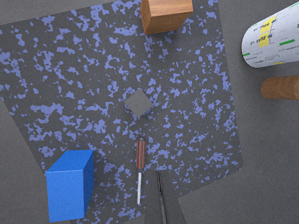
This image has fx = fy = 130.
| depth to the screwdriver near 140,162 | 8.1 inches |
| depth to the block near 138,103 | 6.9 inches |
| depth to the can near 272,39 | 6.9 inches |
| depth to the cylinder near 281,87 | 8.5 inches |
